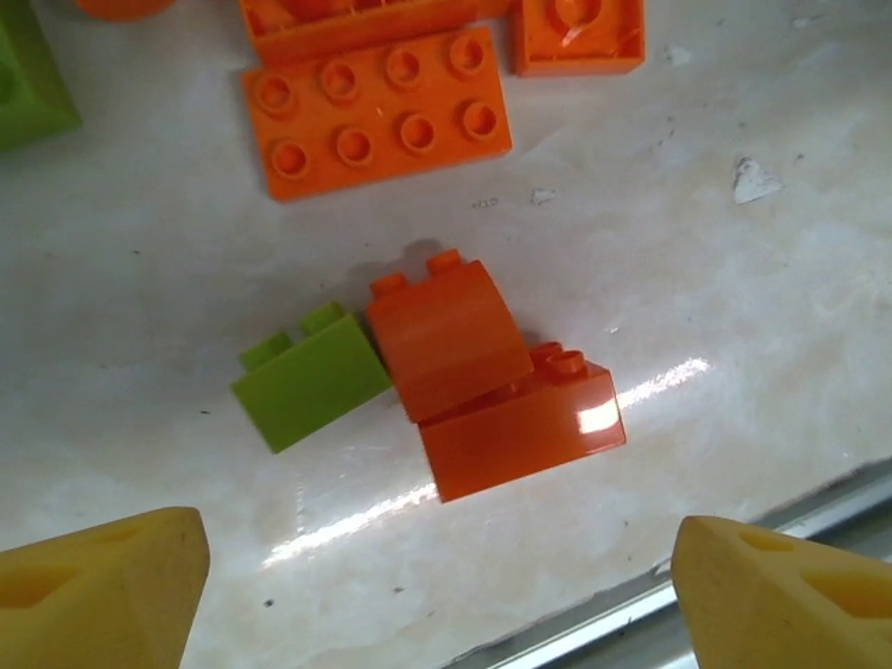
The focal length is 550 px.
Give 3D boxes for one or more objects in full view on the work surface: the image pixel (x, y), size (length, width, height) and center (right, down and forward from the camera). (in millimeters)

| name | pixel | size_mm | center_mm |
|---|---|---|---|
| green toy brick | [289, 390] | [31, 23, 32] | [-33, 8, 137] |

